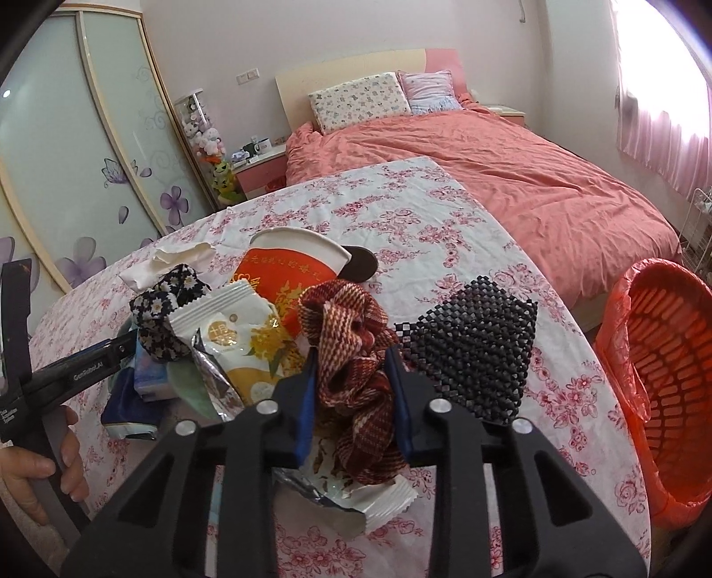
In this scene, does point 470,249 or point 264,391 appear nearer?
point 264,391

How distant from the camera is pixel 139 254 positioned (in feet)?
1.31

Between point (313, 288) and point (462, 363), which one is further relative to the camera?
point (462, 363)

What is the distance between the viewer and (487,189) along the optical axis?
773 mm

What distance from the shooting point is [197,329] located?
121 mm

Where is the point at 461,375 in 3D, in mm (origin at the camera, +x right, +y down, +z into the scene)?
(61, 48, 143)

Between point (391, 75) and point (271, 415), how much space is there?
2220mm

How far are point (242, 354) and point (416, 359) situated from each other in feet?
0.32

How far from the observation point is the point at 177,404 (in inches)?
6.54

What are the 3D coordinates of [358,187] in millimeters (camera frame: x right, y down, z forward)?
(6, -134, 339)

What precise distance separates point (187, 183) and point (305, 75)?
4.076 feet

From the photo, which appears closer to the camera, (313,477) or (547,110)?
(313,477)

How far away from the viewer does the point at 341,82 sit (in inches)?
63.65

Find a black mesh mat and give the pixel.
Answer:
(476,350)

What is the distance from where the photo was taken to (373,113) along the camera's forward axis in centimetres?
162.4

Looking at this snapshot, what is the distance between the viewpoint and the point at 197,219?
1869 mm

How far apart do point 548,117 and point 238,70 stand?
300.1 centimetres

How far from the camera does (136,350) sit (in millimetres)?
167
